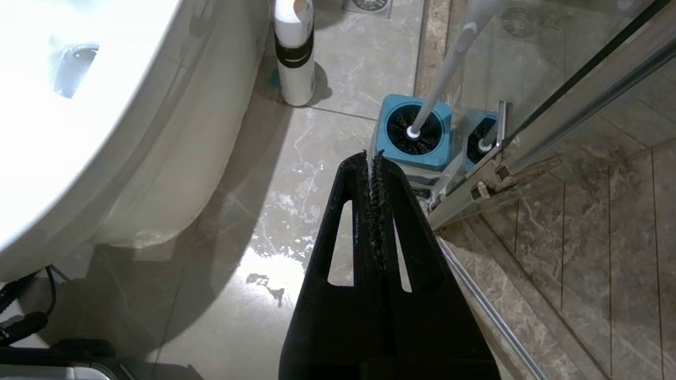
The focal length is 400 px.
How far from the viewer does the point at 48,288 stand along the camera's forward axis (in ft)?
2.085

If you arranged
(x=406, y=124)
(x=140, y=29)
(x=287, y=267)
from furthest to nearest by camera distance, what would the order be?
(x=287, y=267) > (x=406, y=124) > (x=140, y=29)

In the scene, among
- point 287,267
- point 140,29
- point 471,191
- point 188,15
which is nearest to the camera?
point 140,29

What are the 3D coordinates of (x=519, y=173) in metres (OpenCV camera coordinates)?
(0.167, -0.015, 0.377)

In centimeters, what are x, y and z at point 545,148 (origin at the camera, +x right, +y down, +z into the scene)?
(16.5, -3.4, 32.6)

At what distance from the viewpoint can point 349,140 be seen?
0.742 metres

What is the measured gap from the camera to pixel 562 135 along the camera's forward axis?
0.300m

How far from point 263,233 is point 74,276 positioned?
1.038 feet

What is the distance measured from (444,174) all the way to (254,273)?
342mm

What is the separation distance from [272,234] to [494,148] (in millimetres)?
408

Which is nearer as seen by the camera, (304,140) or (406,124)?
(406,124)

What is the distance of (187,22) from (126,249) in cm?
45.5

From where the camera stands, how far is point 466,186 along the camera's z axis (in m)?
0.474

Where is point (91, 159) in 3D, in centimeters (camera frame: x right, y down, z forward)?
(-18.1, -2.2, 28.7)

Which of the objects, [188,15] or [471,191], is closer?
[188,15]

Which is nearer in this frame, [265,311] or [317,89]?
[265,311]

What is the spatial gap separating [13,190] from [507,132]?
403 millimetres

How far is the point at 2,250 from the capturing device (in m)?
0.263

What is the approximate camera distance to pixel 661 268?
69.3 centimetres

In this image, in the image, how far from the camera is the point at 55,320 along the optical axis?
2.044ft

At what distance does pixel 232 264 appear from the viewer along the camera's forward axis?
66.3cm

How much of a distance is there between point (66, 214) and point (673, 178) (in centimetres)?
94.1

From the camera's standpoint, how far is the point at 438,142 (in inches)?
22.17
